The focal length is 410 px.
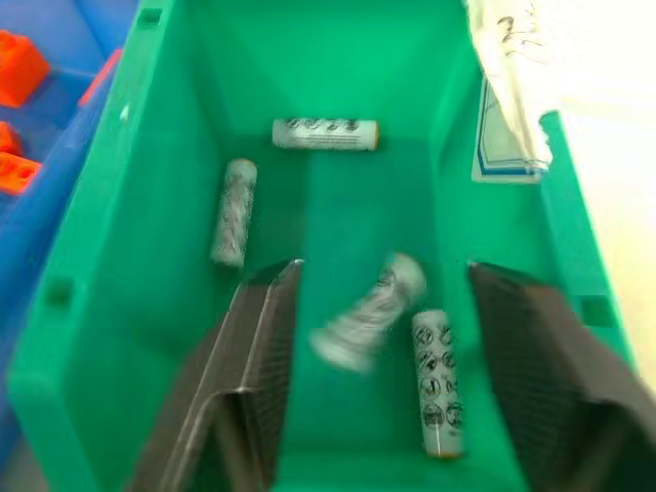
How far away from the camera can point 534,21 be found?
0.436ft

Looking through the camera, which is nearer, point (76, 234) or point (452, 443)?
point (76, 234)

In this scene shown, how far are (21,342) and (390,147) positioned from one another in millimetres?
200

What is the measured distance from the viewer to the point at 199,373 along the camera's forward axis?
6.1 cm

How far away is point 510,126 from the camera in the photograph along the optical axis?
0.12m

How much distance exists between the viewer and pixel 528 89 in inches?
4.80

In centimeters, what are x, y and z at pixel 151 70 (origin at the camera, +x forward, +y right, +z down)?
(12.9, -5.5, -5.6)

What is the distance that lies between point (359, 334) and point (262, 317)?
117mm

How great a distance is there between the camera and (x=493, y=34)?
0.435 feet

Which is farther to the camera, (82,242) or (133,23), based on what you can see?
(133,23)

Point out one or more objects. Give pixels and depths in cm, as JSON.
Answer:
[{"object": "blurred battery", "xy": [367, 308], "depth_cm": 18.2}]

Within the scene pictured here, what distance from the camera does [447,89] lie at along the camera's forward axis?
0.20m

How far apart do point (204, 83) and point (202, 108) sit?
0.039ft

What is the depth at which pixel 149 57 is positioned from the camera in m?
0.13

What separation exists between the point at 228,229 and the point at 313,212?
0.154 ft

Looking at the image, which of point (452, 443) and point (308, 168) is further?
point (308, 168)

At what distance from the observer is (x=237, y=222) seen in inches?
7.79

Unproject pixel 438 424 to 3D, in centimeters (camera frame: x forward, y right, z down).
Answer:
(15.6, 4.5, 7.0)
